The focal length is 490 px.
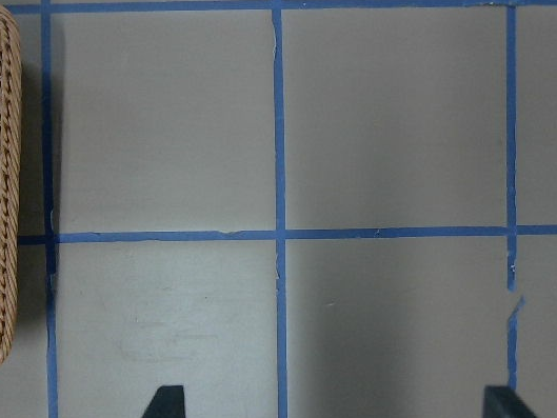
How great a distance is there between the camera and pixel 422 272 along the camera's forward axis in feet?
1.655

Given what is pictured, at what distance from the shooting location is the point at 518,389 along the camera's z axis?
50.0cm

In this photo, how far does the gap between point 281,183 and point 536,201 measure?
0.266 meters

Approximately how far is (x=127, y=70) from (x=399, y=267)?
1.148 feet

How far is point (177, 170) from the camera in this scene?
51.4 cm

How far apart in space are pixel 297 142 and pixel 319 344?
21.3 cm

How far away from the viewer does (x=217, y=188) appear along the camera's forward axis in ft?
1.680

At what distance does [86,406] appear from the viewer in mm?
513

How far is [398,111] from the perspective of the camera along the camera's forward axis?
19.98 inches

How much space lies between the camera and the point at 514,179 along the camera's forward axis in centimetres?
50.3

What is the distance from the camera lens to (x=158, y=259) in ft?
1.683

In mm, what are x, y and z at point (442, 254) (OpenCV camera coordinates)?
(171, 47, 504)

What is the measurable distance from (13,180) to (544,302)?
541mm

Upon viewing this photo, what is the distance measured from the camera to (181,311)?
512 mm

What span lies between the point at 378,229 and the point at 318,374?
0.165 meters

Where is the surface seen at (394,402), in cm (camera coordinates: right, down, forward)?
(12.1, 20.3, 50.4)

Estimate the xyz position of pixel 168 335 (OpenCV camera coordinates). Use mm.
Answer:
(-115, 132, 511)

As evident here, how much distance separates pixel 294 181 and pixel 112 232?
0.197 meters
